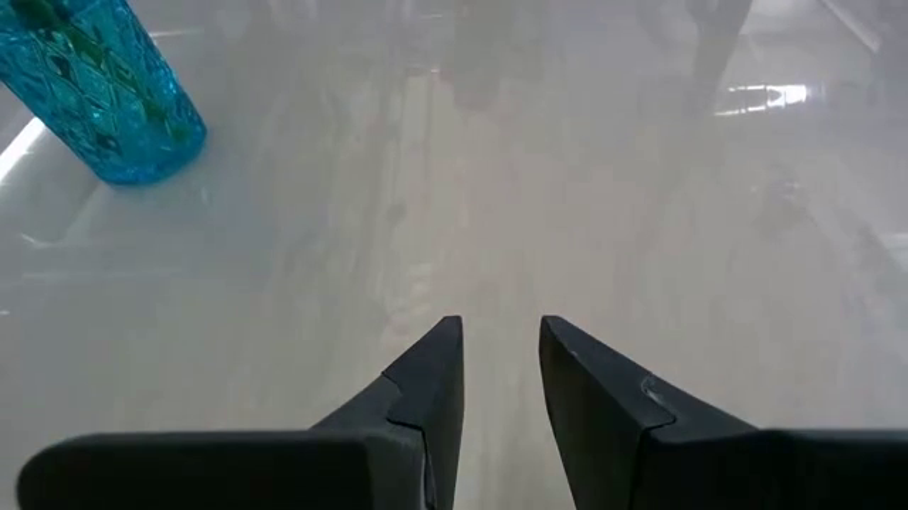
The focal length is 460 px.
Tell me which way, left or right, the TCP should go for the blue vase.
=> Going by the photo, left.
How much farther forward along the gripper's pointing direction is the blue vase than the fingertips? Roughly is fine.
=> That'd be 12 cm.
